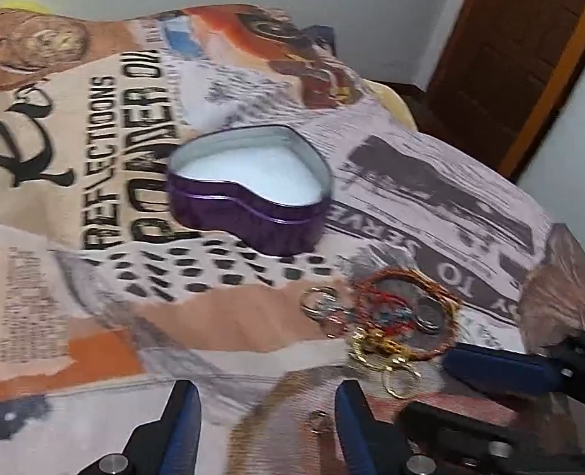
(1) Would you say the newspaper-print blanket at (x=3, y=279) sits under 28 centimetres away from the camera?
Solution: yes
